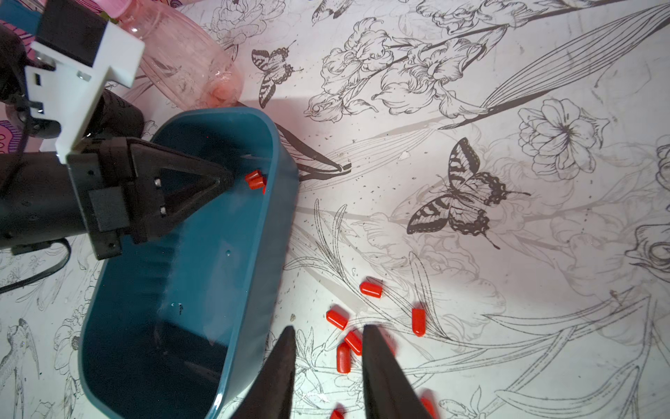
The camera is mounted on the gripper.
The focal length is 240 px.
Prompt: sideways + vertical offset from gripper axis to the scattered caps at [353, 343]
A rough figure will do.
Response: right 2 cm; down 9 cm

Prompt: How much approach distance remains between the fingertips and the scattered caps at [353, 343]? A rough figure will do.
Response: 6 cm

